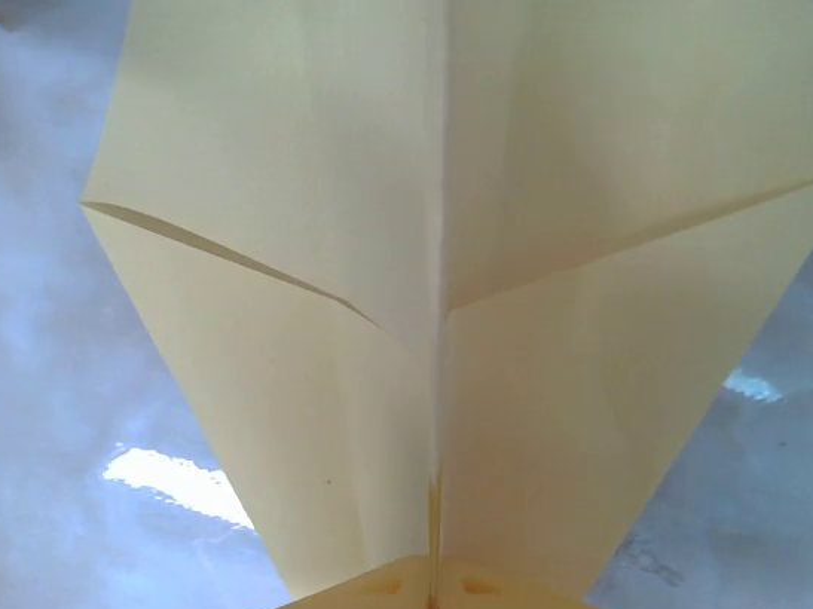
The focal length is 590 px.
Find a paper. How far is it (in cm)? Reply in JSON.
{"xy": [602, 178], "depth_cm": 9.1}
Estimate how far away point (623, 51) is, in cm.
8.8
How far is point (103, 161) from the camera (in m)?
0.096
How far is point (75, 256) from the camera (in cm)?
10.0
